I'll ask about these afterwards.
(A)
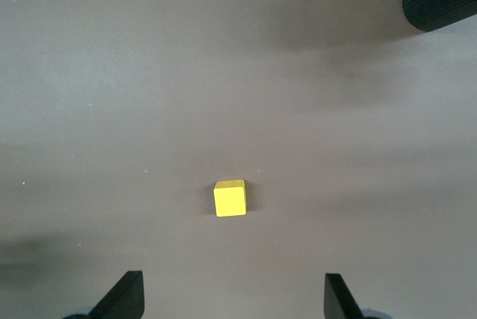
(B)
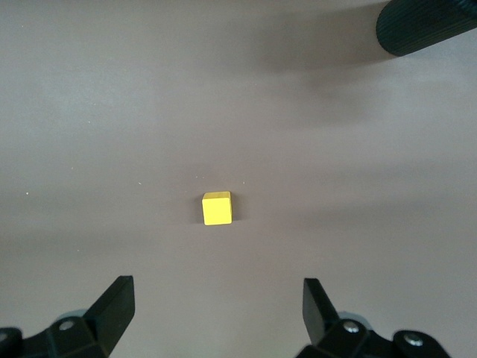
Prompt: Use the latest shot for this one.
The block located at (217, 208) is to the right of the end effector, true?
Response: No.

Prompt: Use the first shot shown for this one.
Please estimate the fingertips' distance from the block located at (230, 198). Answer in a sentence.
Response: The block located at (230, 198) sits 34 centimeters from the gripper's fingertips.

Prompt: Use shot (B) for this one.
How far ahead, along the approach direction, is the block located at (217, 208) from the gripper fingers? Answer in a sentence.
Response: Only counting the approach direction, the block located at (217, 208) is forward of the fingertip plane by 35 centimeters.

